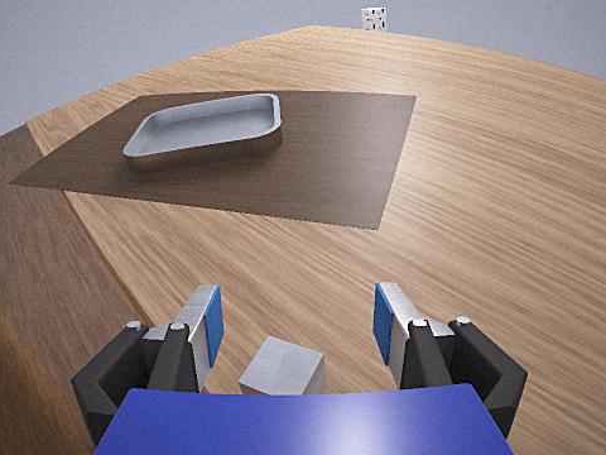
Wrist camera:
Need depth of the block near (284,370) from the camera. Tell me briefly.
194mm from the camera.
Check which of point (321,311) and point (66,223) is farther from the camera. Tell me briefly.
Point (66,223) is the more distant one.
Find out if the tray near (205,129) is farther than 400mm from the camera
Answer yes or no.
Yes
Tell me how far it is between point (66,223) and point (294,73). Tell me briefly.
About 1724mm, straight-line.
